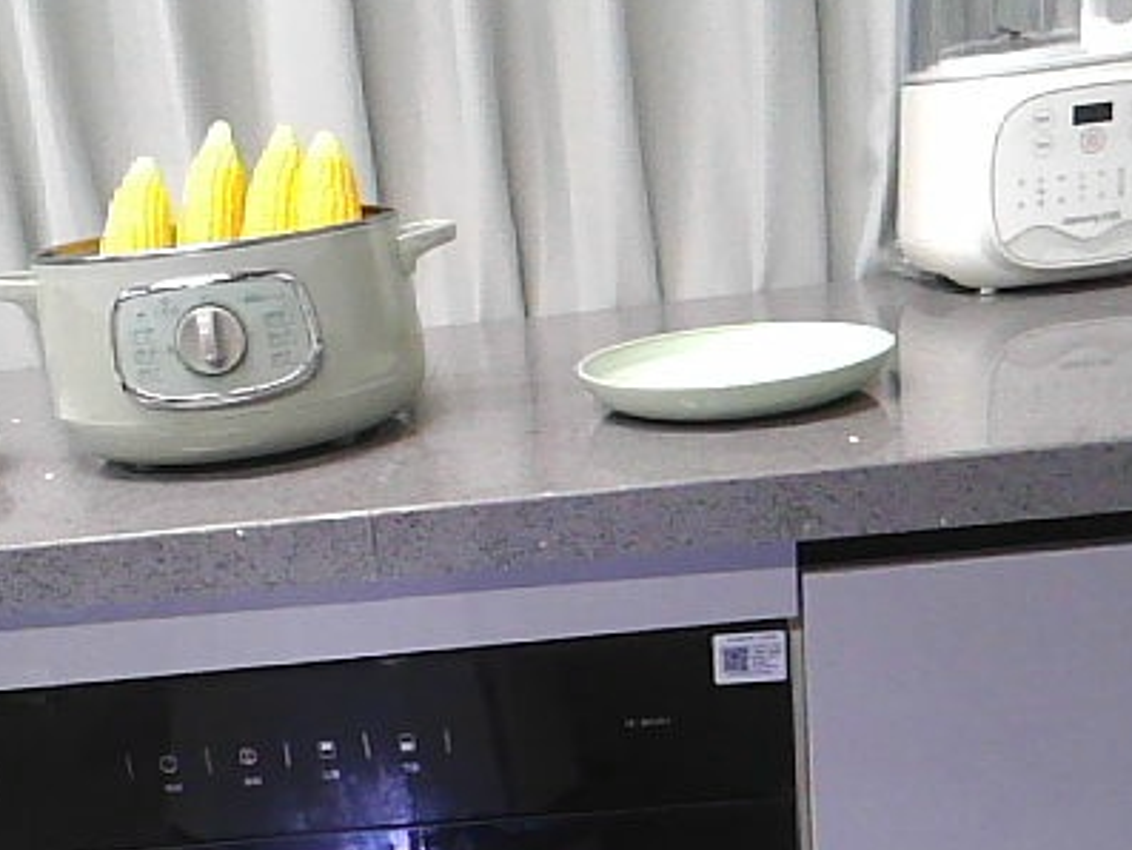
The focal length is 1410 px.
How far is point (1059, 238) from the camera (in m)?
1.095
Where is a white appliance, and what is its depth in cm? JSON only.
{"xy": [1045, 92], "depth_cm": 105.8}
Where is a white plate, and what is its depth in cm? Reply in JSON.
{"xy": [717, 357], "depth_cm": 97.7}
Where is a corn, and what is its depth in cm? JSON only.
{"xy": [215, 172], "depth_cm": 98.7}
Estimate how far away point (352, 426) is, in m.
0.879
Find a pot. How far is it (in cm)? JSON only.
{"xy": [255, 343], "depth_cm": 82.1}
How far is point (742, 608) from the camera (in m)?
0.777
